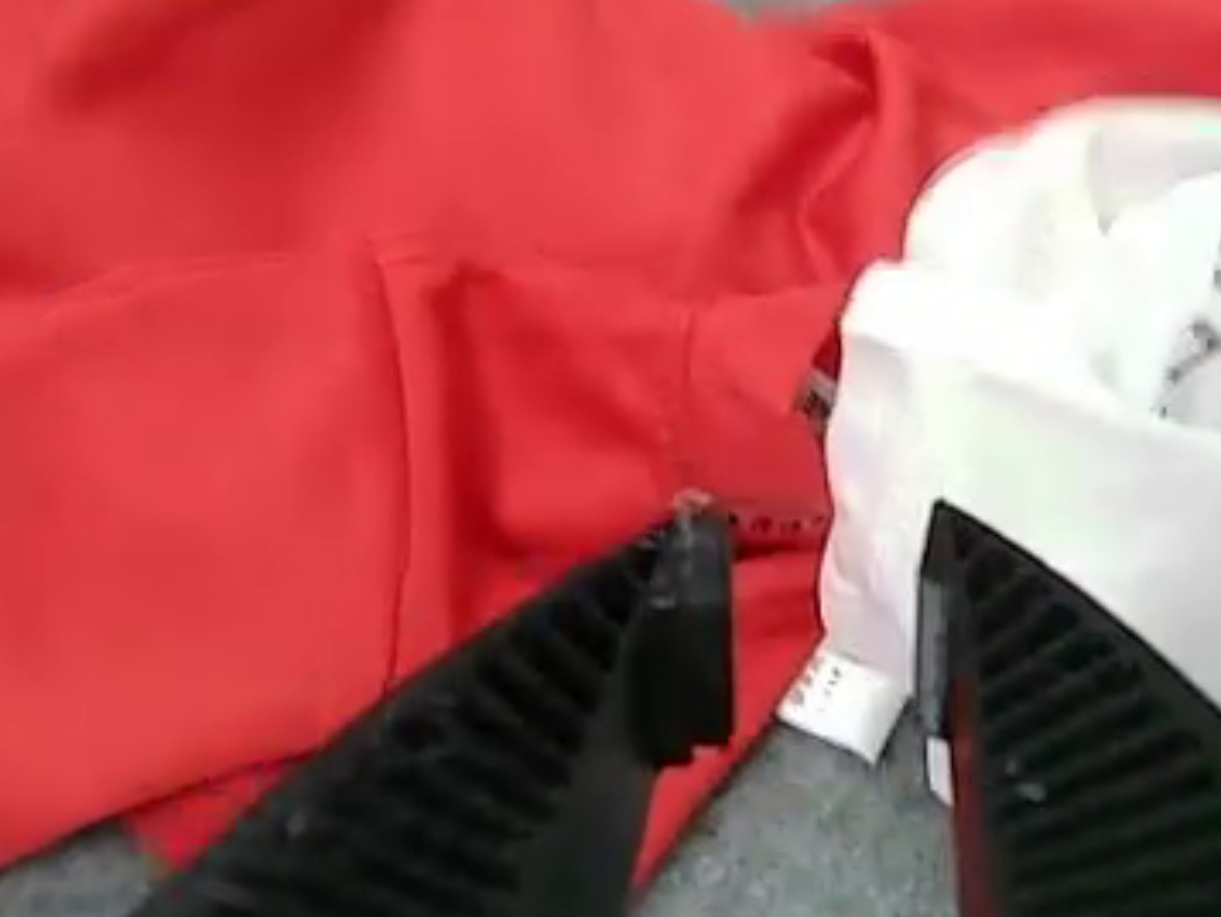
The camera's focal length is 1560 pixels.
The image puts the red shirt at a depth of twenty-five centimetres.
